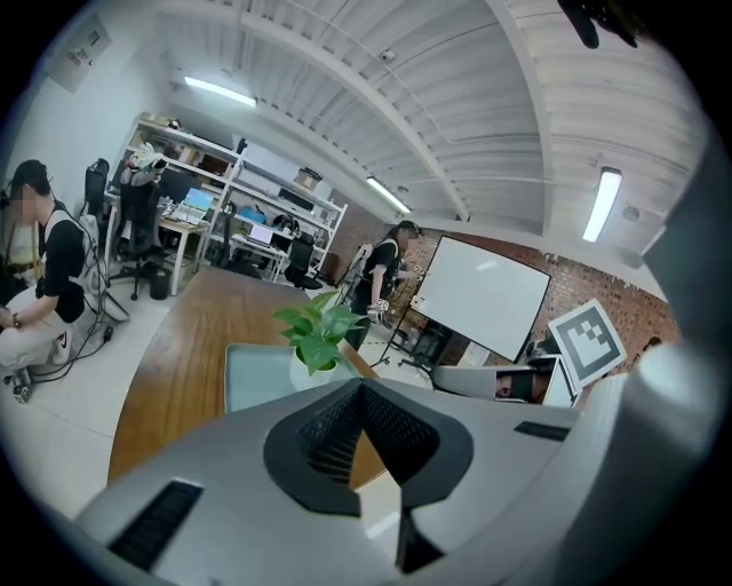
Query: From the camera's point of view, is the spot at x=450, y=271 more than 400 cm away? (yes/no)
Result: No.
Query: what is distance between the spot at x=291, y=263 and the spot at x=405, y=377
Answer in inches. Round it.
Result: Roughly 90 in.
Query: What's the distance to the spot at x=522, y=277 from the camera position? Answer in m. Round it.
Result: The spot at x=522, y=277 sits about 1.31 m away.
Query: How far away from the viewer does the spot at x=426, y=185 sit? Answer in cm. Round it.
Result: About 289 cm.
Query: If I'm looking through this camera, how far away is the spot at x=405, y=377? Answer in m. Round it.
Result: I'd estimate 2.15 m.
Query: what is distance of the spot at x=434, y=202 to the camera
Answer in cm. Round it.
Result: Approximately 334 cm.
